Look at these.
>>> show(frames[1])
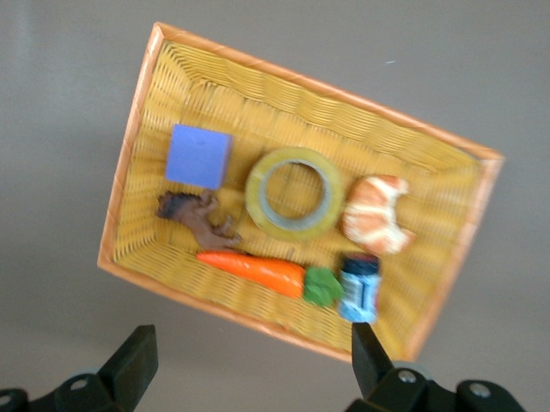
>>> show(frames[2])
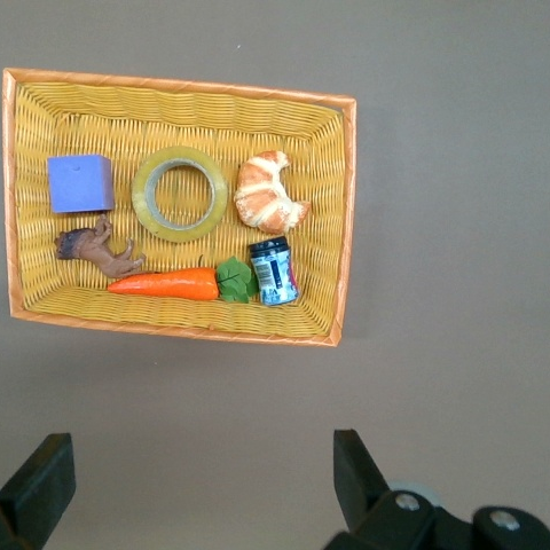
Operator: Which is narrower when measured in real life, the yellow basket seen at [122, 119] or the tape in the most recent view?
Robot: tape
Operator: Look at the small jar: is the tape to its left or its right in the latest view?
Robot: left
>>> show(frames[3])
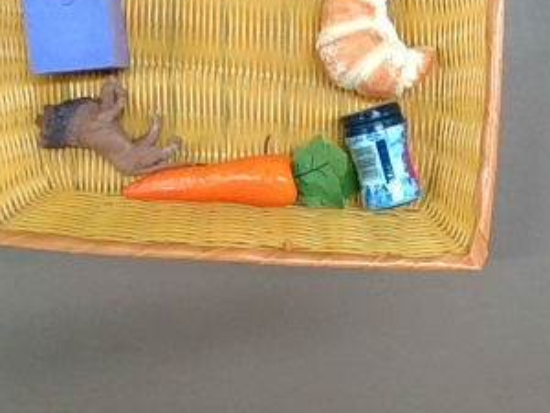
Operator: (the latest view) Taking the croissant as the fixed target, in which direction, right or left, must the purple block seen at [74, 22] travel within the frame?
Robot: right
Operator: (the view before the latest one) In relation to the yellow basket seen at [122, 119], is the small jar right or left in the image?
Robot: right
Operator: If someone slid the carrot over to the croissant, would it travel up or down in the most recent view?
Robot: up
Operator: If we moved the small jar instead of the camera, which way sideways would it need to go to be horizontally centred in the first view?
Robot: left
